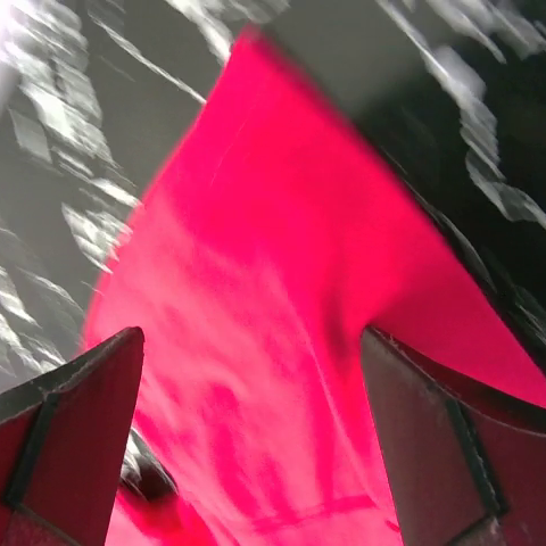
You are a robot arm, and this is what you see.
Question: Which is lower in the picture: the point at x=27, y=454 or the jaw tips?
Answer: the point at x=27, y=454

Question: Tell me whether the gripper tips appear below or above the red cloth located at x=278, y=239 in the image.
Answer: below

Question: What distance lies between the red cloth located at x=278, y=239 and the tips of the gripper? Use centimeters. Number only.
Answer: 3.3

